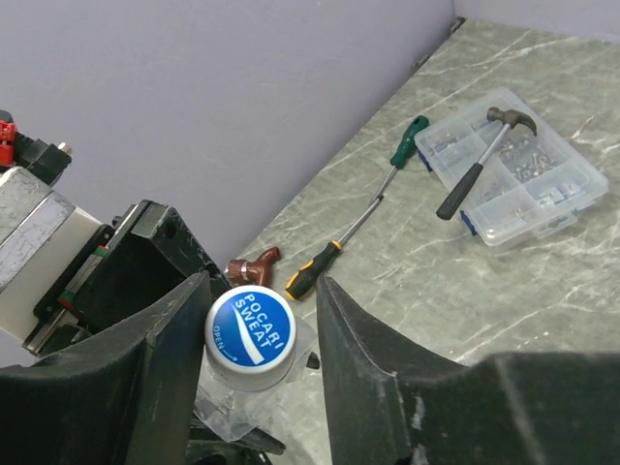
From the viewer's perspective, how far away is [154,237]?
0.185 metres

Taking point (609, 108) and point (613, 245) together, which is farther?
point (609, 108)

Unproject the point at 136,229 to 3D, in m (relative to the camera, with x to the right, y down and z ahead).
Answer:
(-0.080, -0.002, 0.186)

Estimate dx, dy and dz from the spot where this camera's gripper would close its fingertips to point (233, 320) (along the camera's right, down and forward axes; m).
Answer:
(-0.006, 0.009, -0.019)

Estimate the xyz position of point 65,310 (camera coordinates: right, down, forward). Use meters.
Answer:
(-0.104, 0.033, 0.170)

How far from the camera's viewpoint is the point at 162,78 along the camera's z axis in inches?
20.19

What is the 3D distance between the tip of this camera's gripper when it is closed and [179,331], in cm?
4.7

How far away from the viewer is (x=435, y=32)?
75.1 cm

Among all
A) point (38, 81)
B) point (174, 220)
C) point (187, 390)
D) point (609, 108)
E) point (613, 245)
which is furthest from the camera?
point (609, 108)

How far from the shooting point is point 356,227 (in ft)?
2.032

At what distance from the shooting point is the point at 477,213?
1.656 feet

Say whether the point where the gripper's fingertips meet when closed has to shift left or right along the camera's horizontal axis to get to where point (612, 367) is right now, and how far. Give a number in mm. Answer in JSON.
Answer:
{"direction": "right", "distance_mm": 41}

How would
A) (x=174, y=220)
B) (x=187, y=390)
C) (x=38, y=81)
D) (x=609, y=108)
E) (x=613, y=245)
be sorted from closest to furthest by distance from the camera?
1. (x=187, y=390)
2. (x=174, y=220)
3. (x=38, y=81)
4. (x=613, y=245)
5. (x=609, y=108)

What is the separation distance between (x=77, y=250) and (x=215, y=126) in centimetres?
43.8

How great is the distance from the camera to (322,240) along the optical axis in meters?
0.637

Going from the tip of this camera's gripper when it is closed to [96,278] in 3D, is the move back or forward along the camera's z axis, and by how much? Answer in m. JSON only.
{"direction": "forward", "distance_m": 0.025}

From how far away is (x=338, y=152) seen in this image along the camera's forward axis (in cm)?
71.5

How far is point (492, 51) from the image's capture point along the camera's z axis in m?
0.676

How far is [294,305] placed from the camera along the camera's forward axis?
23.58 inches

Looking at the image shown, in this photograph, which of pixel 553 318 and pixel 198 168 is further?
pixel 198 168

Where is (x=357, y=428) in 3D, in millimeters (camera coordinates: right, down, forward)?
(8, 33, 72)

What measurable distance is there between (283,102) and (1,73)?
358 mm

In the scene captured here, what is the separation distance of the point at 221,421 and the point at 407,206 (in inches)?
18.40

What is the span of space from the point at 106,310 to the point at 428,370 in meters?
0.157

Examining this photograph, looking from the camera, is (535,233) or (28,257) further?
(535,233)

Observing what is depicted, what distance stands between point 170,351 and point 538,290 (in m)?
0.473

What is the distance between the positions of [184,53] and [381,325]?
514mm
